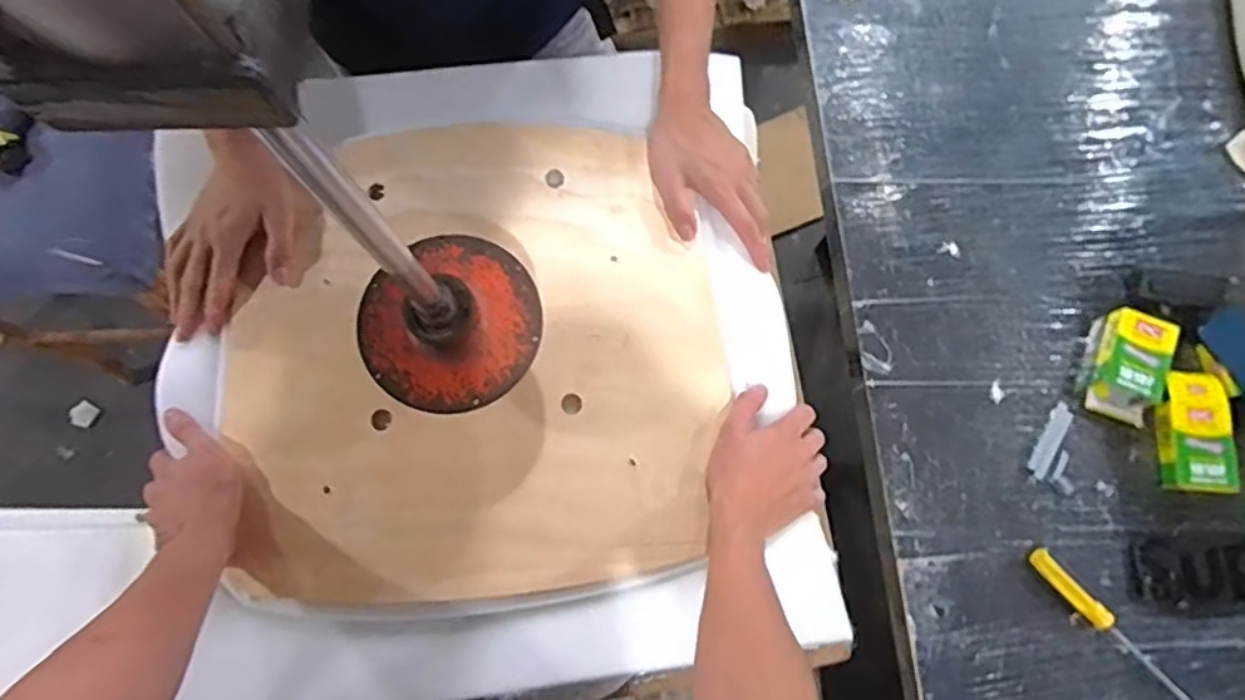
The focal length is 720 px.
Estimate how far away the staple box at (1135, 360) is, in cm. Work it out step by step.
Opposite edges: (1143, 312), (1109, 417)
Physical size ≈ 15.0 cm
Apparent size = sqrt((1143 - 1109)^2 + (417 - 312)^2) = 110 px
Distance from the camera = focal length * physical size / apparent size = 720 * 15.0 / 110 = 98.2 cm
